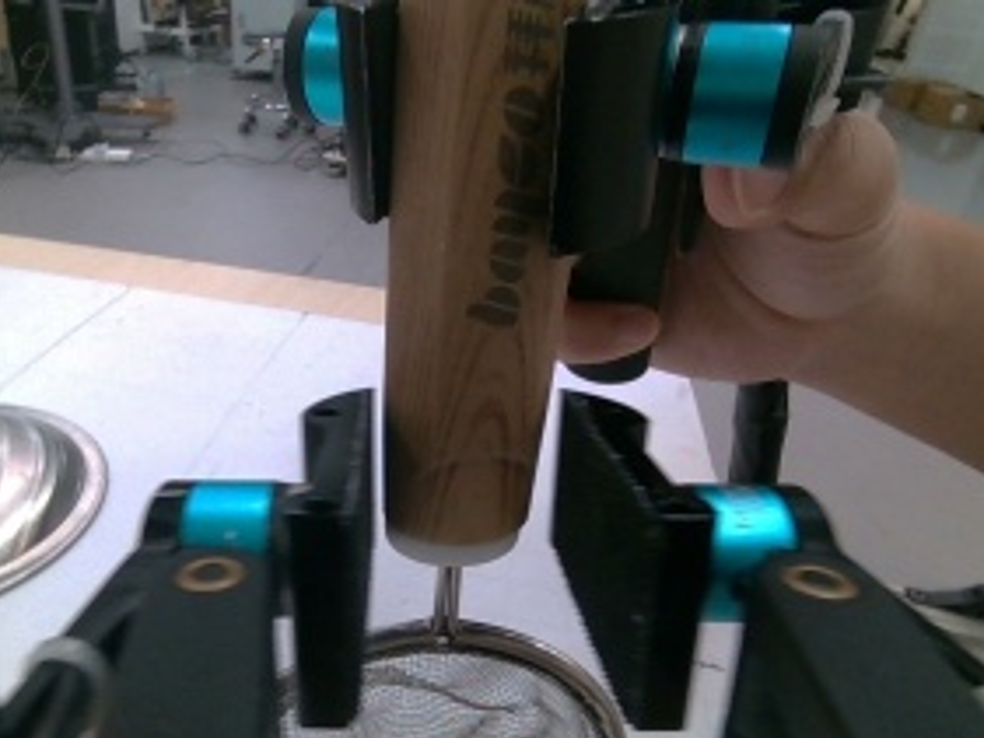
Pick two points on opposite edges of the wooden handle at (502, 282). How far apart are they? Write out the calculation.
Physical size ≈ 1.9 cm
Edge pixels: (392, 280), (567, 284)
Apparent size = √((567 - 392)² + (284 - 280)²) = 175 px
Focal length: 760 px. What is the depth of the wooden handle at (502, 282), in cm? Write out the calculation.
Depth = focal length · physical size / apparent size = 760 · 1.9 / 175 = 8.3 cm
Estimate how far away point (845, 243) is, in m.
0.188
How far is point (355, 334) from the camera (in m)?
0.491
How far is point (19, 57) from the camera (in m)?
3.500
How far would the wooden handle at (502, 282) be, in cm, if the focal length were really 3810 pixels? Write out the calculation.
Depth = focal length · physical size / apparent size = 3810 · 1.9 / 175 = 41.4 cm
